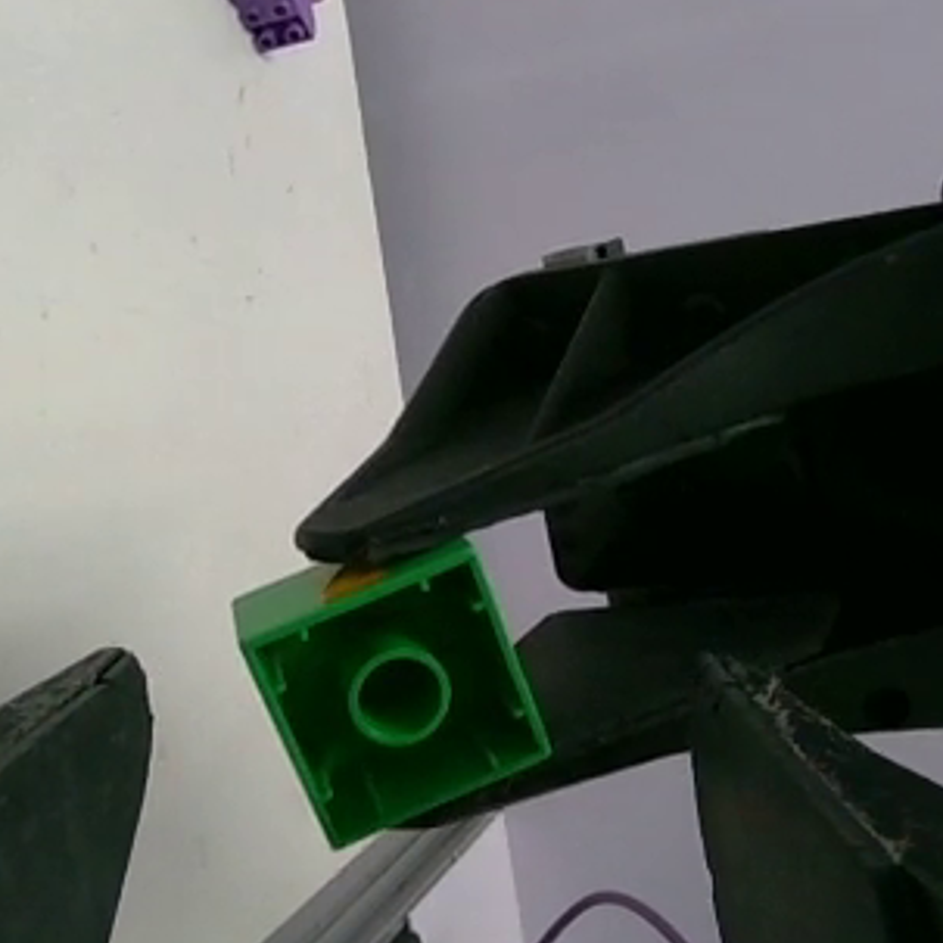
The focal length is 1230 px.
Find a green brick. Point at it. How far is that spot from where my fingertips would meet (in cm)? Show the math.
Where the fingertips would meet: pixel (414, 678), depth ≈ 14.9 cm
Green brick: pixel (390, 676), depth ≈ 16.1 cm
Forward = object depth − fingertip depth = 16.1 − 14.9 = 1.2 cm
Right of the fingertips ≈ -0.4 cm
Down from the fingertips ≈ 0.1 cm
Total distance = √(forward² + right² + down²) = √(1.2² + (-0.4)² + 0.1²) = 1.3 cm
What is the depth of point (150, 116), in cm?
54.1
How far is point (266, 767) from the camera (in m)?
0.579
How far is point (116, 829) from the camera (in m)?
0.136
